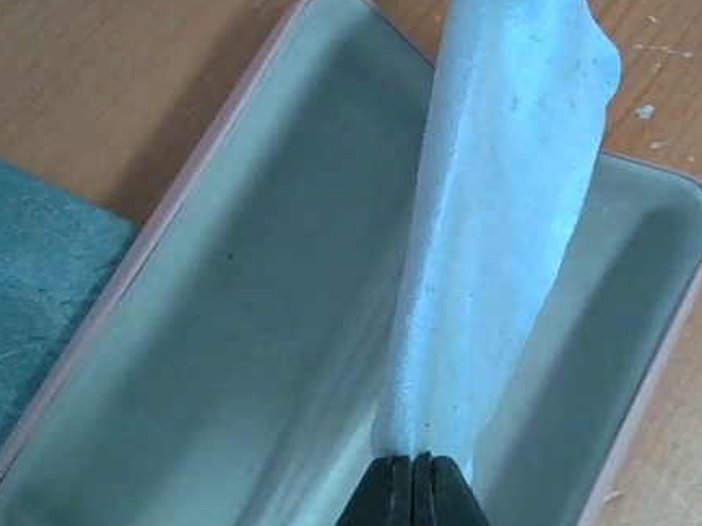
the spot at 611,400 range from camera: 0.150 meters
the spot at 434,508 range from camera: 0.074 meters
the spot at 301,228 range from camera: 0.182 meters
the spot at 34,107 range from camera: 0.210 meters
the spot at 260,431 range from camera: 0.179 meters
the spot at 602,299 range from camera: 0.170 meters
